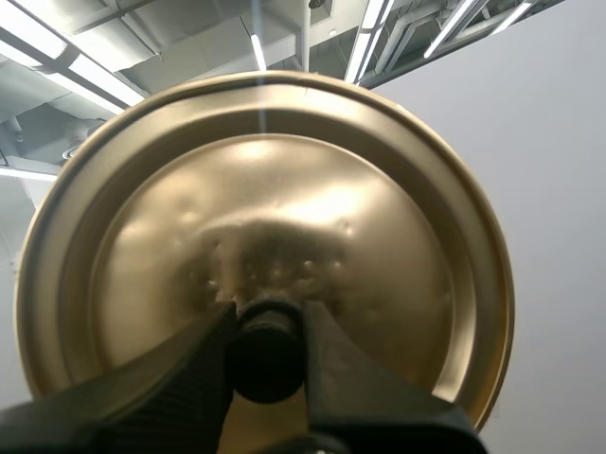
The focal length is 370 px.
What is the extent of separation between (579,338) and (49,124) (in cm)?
403.8

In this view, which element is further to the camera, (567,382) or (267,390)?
(567,382)

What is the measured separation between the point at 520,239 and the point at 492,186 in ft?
0.295

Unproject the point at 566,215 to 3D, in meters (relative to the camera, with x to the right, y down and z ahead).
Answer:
(0.378, -0.010, 0.533)

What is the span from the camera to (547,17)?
587 mm

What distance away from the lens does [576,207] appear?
53.2 centimetres

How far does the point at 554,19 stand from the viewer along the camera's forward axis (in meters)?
0.581

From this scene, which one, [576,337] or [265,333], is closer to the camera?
[265,333]

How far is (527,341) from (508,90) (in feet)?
1.267

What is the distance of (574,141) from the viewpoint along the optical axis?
1.796ft

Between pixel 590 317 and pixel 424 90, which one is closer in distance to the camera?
pixel 590 317

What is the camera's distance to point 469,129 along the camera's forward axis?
0.589 meters

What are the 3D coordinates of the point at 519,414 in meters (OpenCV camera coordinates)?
(0.299, 0.273, 0.516)

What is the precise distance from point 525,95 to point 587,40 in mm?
118

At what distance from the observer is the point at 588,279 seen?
51.4cm

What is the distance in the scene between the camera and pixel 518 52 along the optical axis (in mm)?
586

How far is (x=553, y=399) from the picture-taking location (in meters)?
0.510
